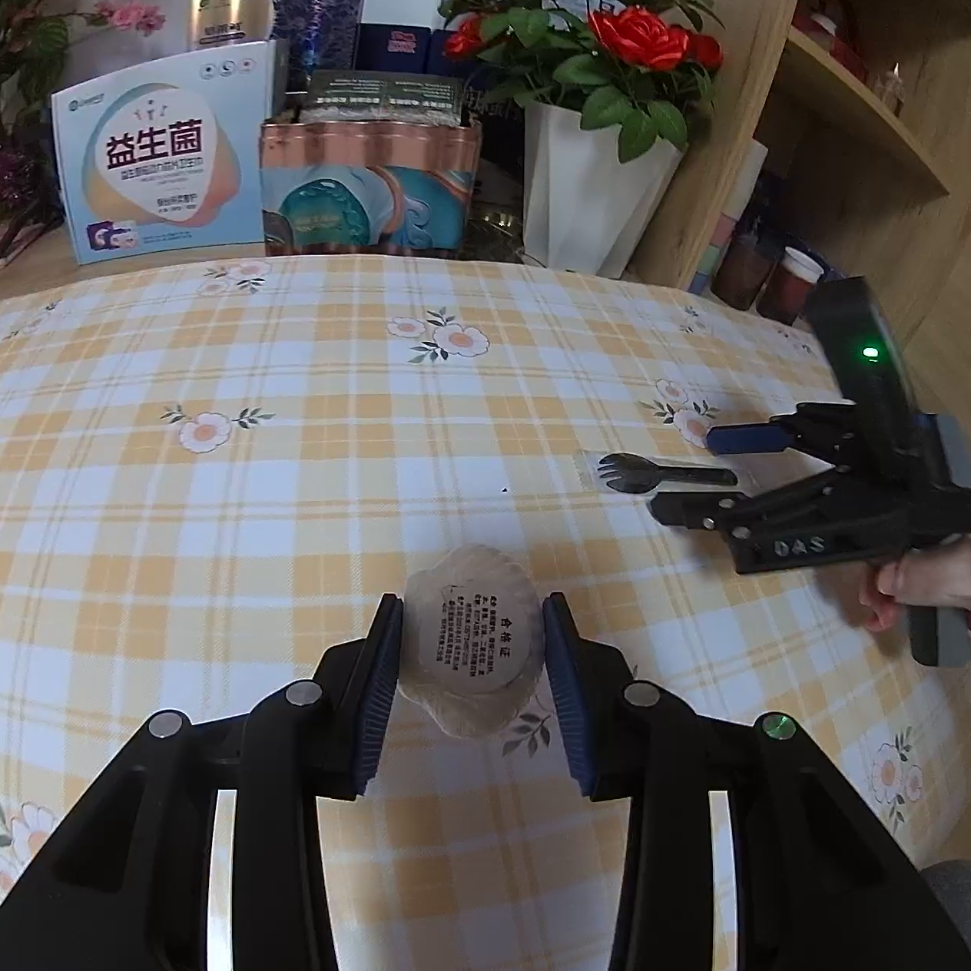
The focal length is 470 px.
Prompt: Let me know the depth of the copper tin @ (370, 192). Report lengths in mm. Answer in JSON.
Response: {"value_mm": 354}

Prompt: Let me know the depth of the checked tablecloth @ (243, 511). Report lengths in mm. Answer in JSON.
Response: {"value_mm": 202}

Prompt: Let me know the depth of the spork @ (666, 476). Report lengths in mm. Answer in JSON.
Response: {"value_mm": 261}

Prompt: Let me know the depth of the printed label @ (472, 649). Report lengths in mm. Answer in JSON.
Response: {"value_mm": 116}

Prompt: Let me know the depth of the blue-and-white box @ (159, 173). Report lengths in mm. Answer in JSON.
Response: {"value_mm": 336}

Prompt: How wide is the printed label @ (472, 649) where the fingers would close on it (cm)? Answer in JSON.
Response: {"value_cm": 2.9}

